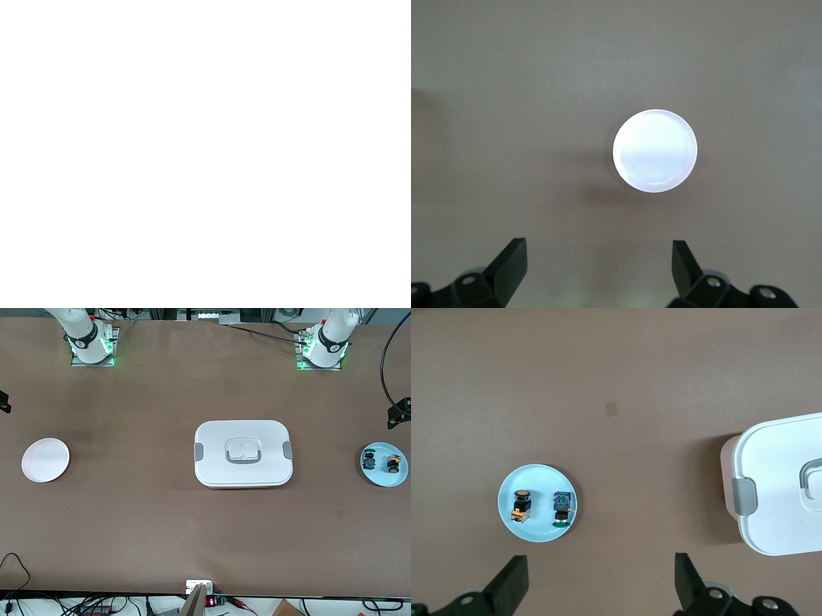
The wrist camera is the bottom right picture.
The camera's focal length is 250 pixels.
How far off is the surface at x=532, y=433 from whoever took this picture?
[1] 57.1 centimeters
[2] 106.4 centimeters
[1]
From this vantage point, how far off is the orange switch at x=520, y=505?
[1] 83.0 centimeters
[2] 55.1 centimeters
[2]
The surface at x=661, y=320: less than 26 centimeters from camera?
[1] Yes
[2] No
[2]
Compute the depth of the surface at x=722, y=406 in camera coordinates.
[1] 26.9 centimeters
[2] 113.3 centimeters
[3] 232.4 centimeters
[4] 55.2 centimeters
[4]
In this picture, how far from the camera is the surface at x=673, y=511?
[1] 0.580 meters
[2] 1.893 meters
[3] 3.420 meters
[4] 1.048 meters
[1]
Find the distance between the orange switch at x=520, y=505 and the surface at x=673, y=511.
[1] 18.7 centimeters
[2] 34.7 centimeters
[2]
